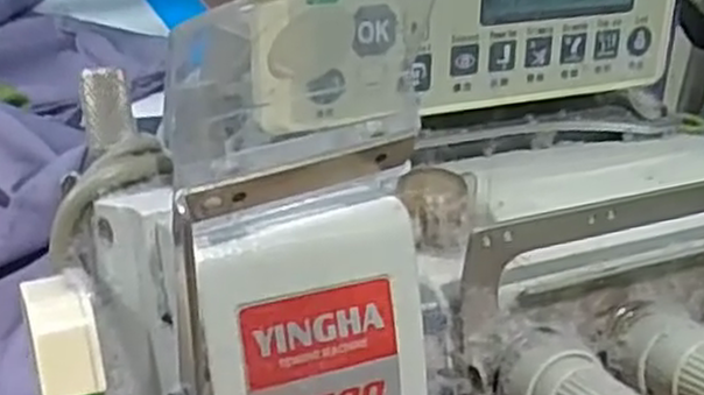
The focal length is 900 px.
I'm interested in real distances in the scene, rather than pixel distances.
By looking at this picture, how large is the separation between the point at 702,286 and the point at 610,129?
3.17 inches

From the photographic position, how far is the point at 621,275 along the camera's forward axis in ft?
0.77

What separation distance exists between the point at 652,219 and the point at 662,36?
108 mm

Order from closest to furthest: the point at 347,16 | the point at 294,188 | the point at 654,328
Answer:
the point at 294,188 → the point at 654,328 → the point at 347,16

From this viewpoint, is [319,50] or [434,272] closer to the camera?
[434,272]

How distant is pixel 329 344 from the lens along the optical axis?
0.592 feet

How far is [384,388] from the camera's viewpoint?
0.616 ft

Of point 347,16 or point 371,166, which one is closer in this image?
point 371,166

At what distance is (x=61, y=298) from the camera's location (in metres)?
0.20

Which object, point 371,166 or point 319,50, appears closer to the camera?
point 371,166

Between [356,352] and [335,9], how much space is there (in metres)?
0.12

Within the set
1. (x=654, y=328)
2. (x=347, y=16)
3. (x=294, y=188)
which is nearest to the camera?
(x=294, y=188)

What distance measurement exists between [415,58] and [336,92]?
0.03m

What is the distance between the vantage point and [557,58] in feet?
0.99

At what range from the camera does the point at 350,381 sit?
0.18 metres

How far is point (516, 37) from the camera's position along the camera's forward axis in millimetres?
292

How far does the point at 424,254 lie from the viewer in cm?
23.8

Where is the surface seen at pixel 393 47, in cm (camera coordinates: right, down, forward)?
(1.3, -4.5, 27.3)

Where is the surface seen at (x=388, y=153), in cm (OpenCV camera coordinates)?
(0.7, -0.9, 17.9)

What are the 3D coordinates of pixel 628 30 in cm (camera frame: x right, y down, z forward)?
(9.5, -5.7, 30.8)

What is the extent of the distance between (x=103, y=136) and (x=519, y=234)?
0.339 ft

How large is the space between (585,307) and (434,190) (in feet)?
0.17

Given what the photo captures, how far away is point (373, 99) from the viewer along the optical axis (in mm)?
277
